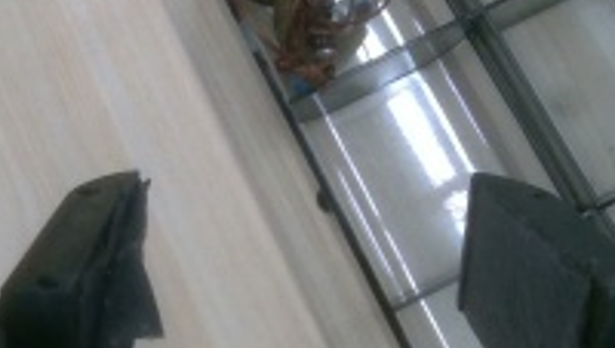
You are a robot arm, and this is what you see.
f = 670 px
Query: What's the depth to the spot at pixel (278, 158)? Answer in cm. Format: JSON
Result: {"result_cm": 19.8}
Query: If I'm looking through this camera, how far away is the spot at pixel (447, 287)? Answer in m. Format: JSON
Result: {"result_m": 0.192}
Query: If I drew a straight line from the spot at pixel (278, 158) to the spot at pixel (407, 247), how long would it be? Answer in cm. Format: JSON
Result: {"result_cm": 4.5}
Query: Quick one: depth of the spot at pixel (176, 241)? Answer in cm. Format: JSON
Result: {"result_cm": 19.3}
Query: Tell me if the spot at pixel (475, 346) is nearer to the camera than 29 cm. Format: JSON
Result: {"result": true}
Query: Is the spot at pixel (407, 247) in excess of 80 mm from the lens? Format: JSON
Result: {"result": true}
